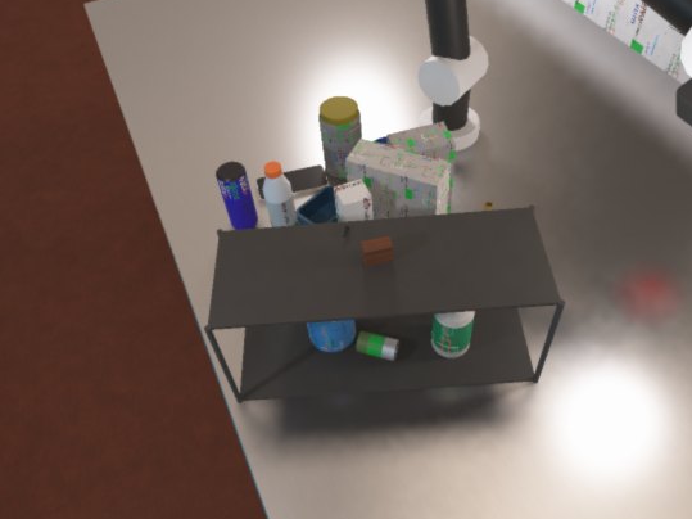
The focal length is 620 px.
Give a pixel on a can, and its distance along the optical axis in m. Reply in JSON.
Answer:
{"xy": [236, 195], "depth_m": 1.103}

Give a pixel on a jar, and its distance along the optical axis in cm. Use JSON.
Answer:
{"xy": [339, 131], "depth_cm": 115.2}

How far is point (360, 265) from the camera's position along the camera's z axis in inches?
33.09

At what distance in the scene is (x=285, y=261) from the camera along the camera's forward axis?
2.803 feet

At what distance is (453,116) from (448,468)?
2.267 feet

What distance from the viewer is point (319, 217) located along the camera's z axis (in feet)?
3.876

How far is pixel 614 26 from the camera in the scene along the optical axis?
58.56 inches

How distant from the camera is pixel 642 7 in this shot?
138.8 cm

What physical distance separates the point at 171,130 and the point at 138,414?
0.826 metres

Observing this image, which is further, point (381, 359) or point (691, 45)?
point (381, 359)

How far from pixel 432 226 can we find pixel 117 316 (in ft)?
4.575

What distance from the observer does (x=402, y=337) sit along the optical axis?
996 millimetres

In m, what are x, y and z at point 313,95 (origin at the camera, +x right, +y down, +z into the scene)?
(-0.074, -0.379, 1.434)

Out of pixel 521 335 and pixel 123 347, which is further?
pixel 123 347

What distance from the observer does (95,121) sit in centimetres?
262.2

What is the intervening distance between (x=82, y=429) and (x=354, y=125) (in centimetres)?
118.5

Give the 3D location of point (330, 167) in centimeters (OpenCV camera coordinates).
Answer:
(-3.1, -18.3, 123.3)

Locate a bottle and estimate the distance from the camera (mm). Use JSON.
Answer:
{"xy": [279, 197], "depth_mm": 1074}

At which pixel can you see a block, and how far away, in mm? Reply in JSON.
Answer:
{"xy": [376, 251], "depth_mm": 818}

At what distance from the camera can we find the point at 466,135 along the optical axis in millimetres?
1254
